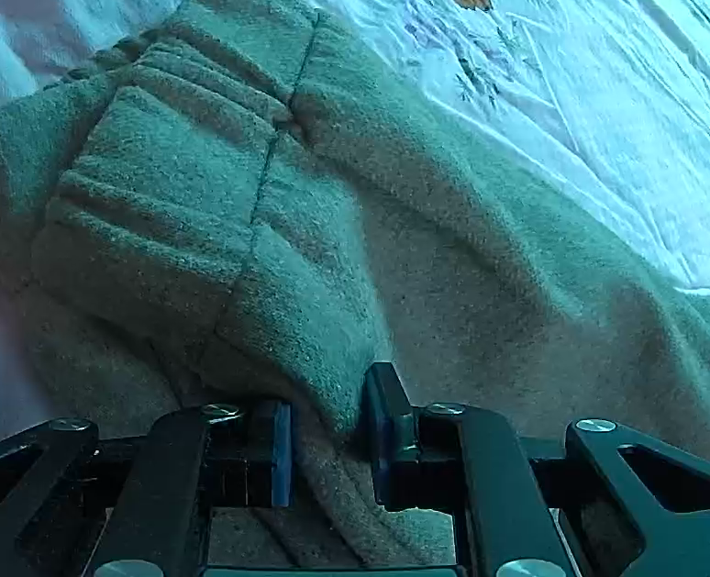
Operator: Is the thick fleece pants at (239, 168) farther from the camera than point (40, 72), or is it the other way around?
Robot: point (40, 72)
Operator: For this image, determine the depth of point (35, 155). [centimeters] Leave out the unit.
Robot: 14.6
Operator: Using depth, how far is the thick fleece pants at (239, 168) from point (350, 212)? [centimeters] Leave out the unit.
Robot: 2.9
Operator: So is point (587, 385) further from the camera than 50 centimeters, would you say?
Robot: no
